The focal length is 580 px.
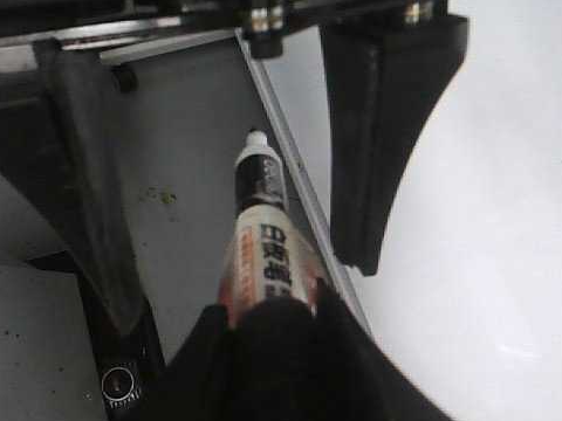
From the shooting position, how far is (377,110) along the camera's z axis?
14.4cm

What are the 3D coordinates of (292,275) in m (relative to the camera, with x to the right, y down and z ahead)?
(0.003, 0.015, 0.132)

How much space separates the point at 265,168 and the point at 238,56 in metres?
1.264

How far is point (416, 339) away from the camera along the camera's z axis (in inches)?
17.02

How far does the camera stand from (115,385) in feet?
2.963

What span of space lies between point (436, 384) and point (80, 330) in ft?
2.071

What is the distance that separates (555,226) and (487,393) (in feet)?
0.401

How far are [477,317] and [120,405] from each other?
67.1cm

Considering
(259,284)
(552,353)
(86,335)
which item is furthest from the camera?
(86,335)

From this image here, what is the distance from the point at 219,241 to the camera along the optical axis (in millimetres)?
1212

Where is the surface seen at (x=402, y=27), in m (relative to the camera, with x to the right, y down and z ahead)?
(0.028, -0.042, 0.133)

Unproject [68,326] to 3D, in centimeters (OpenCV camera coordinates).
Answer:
(-31.2, 17.1, 85.1)

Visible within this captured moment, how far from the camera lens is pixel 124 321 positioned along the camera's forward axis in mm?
164

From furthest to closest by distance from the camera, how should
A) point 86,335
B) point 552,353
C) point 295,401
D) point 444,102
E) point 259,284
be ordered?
1. point 86,335
2. point 444,102
3. point 552,353
4. point 259,284
5. point 295,401

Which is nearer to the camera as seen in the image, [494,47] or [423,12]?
[423,12]

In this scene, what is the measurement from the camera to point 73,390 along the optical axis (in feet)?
2.618

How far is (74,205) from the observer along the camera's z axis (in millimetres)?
142

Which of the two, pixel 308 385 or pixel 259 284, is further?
pixel 259 284

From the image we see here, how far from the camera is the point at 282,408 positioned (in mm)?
77

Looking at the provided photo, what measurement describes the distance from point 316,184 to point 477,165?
0.149 meters

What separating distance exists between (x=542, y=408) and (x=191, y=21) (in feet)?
1.133

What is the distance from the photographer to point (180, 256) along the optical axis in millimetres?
1191

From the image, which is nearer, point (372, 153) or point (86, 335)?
point (372, 153)
